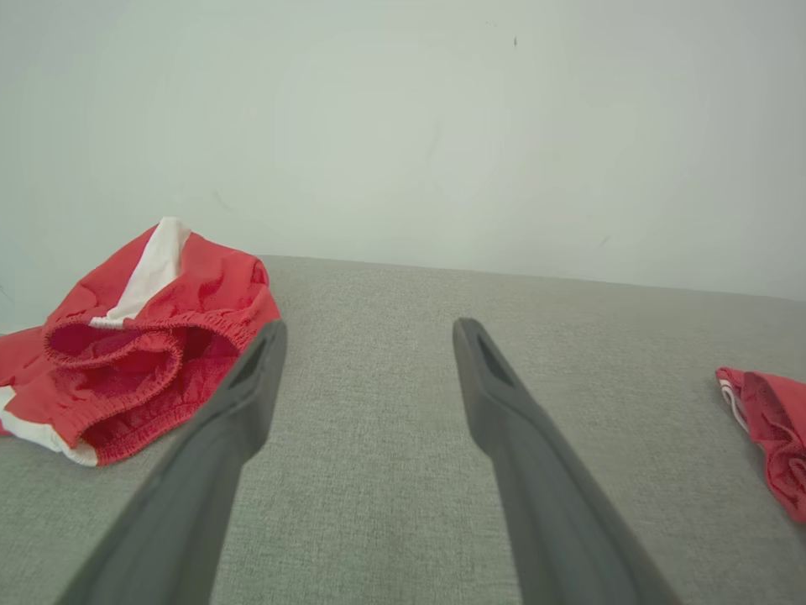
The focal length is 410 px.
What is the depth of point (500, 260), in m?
0.623
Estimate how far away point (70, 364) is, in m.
0.226
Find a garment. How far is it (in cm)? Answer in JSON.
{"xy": [82, 385], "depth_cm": 22.8}
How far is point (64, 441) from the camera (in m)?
0.204
